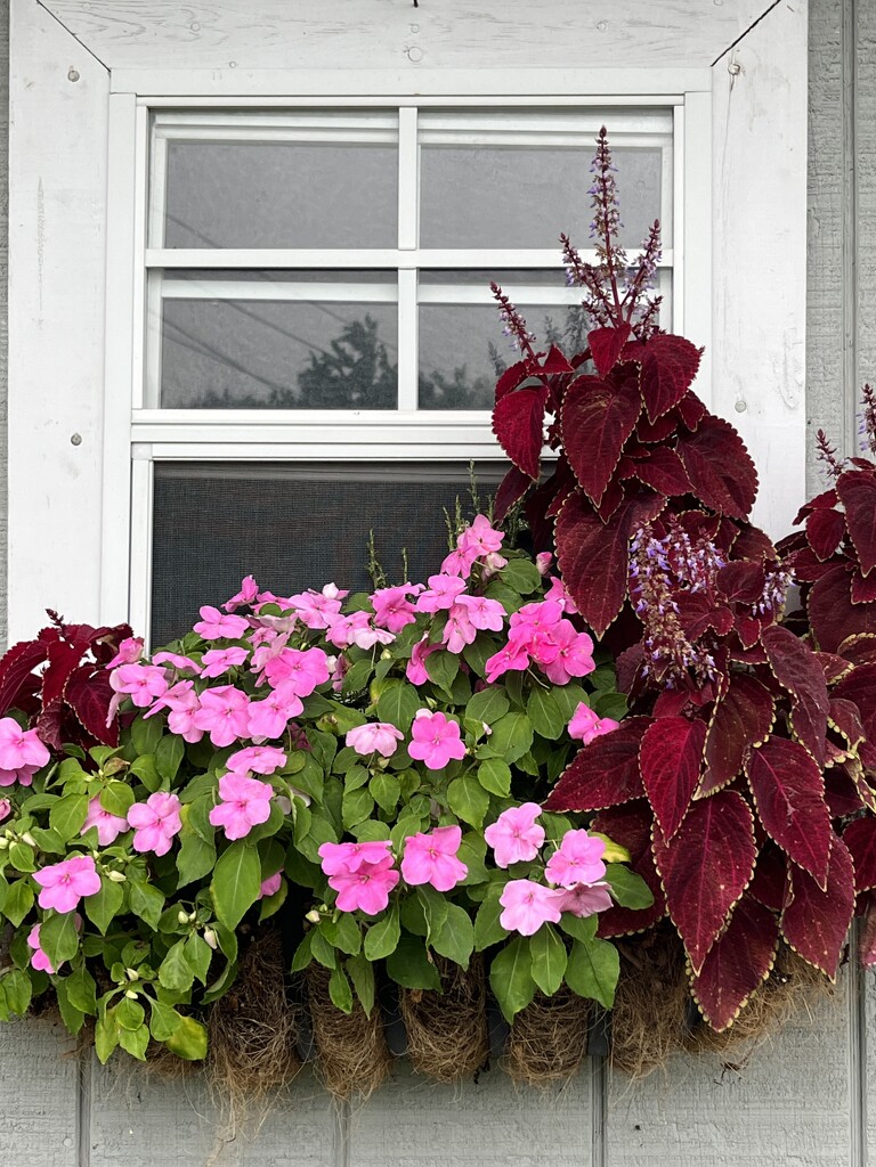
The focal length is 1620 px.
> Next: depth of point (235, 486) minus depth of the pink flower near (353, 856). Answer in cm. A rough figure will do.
26
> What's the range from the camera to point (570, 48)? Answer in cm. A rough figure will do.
139
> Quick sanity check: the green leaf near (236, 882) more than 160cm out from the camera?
nope
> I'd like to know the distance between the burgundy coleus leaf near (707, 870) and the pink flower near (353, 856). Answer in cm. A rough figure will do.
24
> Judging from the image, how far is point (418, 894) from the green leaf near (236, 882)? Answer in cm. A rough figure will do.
13
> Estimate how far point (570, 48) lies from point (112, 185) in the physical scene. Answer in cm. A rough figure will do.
41
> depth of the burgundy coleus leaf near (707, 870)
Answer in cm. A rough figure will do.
111
